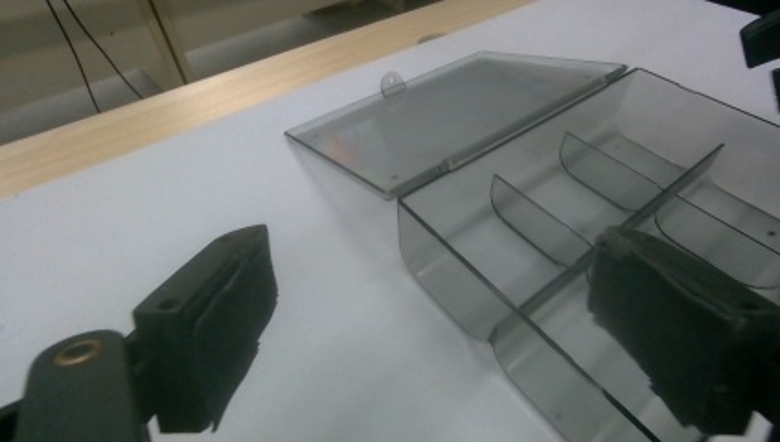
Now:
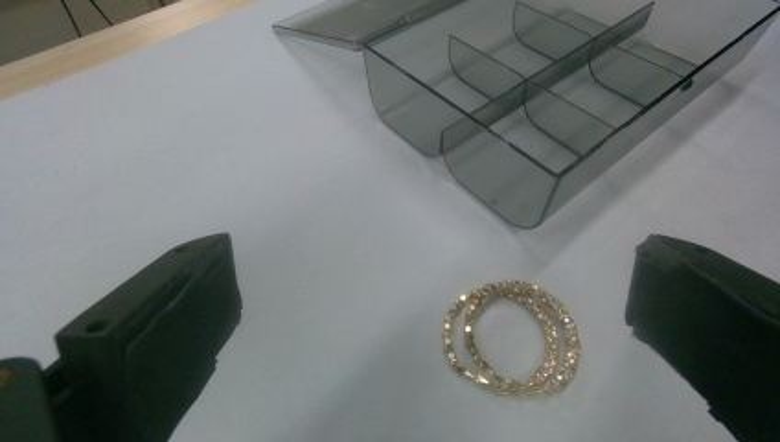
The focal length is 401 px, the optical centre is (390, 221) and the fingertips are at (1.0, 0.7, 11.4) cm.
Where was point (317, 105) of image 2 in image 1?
[333, 246]
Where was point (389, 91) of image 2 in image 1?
[422, 250]
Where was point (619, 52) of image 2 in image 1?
[679, 201]
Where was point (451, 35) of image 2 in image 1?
[496, 175]
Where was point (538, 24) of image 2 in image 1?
[586, 153]
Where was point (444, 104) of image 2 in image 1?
[492, 293]
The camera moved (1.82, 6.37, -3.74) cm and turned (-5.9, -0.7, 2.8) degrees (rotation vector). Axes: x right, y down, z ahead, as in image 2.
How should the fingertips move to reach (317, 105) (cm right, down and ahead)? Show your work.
Match in image 1: (333, 246)
Lens distortion: small
With the camera's turn undone = (333, 246) rotated by (5.9, 0.7, -2.8) degrees = (338, 207)
Parallax in y = 207 - 105 = 102 px
Pixels from centre = 207 - 221 = -14 px
Depth = (focal length · move down - pixels from centre · move ahead) / parallax = (401 · 6.37 - (-14) · (-3.74)) / 102 = (2554.37 - 52.36) / 102 = 2502.01 / 102 = 24.5 cm
Right of the camera = (x - centre x) · depth / focal length = (317 - 390) · 24.5 / 401 = -4.5 cm
Down from the camera = (y - centre y) · depth / focal length = (105 - 221) · 24.5 / 401 = -7.1 cm
From the fingertips = (right, down, depth) - fingertips = (-4.5, -7.1, 24.5) - (1.0, 0.7, 11.4) = (-5.5, -7.8, 13.1) cm
Would the fingertips close on that exact spot? no
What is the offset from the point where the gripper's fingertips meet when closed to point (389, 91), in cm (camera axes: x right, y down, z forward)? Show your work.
Match in image 1: (422, 250)
Lens distortion: small
With the camera's turn undone = (422, 250) rotated by (5.9, 0.7, -2.8) degrees = (427, 207)
Parallax in y = 207 - 91 = 116 px
Pixels from centre = 207 - 221 = -14 px
Depth = (focal length · move down - pixels from centre · move ahead) / parallax = (401 · 6.37 - (-14) · (-3.74)) / 116 = (2554.37 - 52.36) / 116 = 2502.01 / 116 = 21.6 cm
Right of the camera = (x - centre x) · depth / focal length = (389 - 390) · 21.6 / 401 = -0.1 cm
Down from the camera = (y - centre y) · depth / focal length = (91 - 221) · 21.6 / 401 = -7.0 cm
From the fingertips = (right, down, depth) - fingertips = (-0.1, -7.0, 21.6) - (1.0, 0.7, 11.4) = (-1.1, -7.7, 10.2) cm
Would the fingertips close on that exact spot? no
